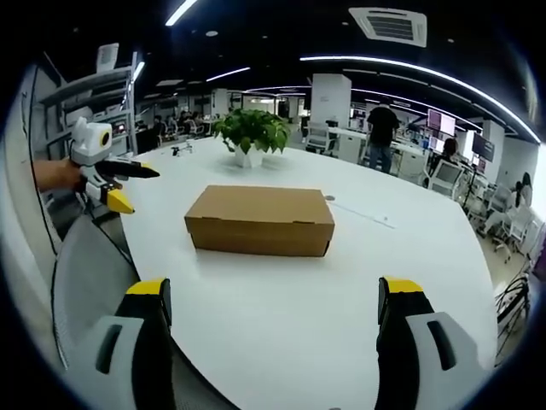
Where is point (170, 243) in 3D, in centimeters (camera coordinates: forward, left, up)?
(38.0, 25.3, -10.3)

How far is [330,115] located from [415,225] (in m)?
5.548

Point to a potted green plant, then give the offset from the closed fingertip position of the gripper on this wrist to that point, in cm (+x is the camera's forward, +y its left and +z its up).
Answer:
[252, 130], offset (62.4, 10.7, 37.3)

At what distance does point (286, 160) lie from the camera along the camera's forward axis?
102.8 cm

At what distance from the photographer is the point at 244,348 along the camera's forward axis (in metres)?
0.194

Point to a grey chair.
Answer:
(90, 265)

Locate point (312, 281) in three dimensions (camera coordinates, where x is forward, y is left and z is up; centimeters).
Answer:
(31.1, -7.4, -15.0)

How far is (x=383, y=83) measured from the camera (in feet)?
13.231

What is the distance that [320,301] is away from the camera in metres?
0.270

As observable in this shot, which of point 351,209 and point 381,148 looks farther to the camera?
point 381,148

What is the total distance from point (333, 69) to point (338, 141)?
3.115m

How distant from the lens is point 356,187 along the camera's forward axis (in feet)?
2.355

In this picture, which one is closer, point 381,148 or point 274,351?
point 274,351

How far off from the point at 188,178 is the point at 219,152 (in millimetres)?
507

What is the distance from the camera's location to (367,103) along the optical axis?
497.4cm

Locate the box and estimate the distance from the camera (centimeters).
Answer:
(261, 219), 33.2 centimeters

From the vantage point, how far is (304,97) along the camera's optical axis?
5331 mm

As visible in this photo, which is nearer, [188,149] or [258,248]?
[258,248]

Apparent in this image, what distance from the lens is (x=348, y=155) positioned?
9.775 feet

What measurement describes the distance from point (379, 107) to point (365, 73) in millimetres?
3025
